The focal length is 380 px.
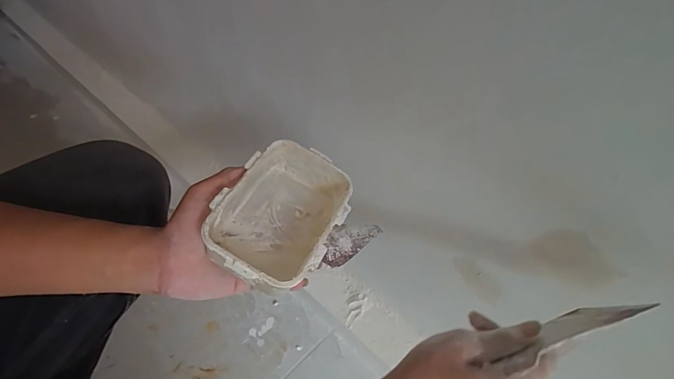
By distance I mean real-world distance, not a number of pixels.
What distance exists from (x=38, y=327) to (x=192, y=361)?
14.77 inches

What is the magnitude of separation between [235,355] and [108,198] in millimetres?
405

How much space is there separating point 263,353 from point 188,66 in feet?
1.863

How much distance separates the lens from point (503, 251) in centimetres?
40.8

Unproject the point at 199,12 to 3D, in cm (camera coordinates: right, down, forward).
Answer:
(-23.5, -30.3, 64.2)

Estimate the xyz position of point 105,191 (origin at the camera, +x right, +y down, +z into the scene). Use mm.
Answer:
(-256, 2, 415)

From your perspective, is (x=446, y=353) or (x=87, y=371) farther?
(x=87, y=371)

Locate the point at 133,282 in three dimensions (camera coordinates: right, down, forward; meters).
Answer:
(-0.176, 0.081, 0.325)

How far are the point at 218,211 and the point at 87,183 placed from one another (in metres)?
0.189

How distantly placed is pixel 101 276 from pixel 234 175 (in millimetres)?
140

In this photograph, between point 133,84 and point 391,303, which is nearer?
point 391,303

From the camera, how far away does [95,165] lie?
41.6 cm

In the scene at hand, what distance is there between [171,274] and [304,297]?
0.466 meters

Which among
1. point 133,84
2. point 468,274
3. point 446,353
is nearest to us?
point 446,353

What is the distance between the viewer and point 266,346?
0.697 metres

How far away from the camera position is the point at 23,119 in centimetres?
101.2

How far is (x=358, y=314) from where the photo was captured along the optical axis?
0.674m

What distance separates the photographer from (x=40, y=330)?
347 millimetres

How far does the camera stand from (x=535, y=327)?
29.9 cm

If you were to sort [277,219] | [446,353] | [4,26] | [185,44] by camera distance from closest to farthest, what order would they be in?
1. [446,353]
2. [277,219]
3. [185,44]
4. [4,26]

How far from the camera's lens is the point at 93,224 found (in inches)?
12.88

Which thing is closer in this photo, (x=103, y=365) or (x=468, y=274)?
(x=468, y=274)

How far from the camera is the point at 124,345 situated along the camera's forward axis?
68.1 cm
